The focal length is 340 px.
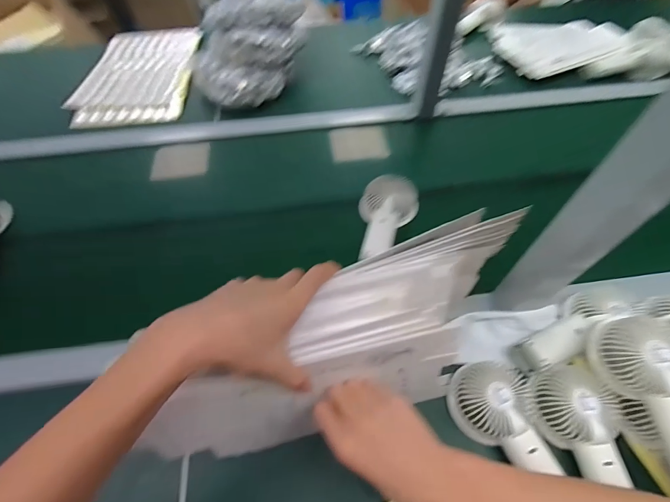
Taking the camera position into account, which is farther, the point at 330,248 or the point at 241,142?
the point at 241,142

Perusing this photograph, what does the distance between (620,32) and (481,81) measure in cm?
37.8

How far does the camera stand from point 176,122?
70.9 cm

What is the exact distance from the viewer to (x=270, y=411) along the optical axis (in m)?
0.348

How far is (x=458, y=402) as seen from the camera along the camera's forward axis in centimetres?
40.3

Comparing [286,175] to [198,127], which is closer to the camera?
[198,127]

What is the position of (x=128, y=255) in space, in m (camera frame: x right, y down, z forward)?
(-0.338, 0.007, 0.564)

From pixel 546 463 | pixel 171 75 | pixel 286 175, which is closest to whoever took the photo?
pixel 546 463

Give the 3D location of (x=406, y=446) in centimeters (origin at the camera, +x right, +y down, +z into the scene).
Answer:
(6.4, 17.3, 30.6)

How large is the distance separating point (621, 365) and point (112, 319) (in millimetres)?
660

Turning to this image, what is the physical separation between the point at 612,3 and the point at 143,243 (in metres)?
1.520

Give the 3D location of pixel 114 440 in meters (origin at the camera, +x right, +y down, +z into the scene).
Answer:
(-0.141, 0.121, 0.220)

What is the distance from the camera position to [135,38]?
867 mm

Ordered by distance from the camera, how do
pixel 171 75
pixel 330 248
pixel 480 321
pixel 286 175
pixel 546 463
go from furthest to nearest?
pixel 286 175
pixel 171 75
pixel 330 248
pixel 480 321
pixel 546 463

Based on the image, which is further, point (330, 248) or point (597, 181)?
point (330, 248)

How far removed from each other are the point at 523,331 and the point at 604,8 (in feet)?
4.195

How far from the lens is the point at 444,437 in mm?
425

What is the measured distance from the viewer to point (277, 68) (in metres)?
0.703

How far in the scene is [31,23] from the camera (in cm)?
137.4

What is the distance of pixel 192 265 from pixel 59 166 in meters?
0.288

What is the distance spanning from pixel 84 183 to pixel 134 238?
0.169 m

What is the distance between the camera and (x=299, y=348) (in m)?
0.298

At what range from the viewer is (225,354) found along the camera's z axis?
0.822ft
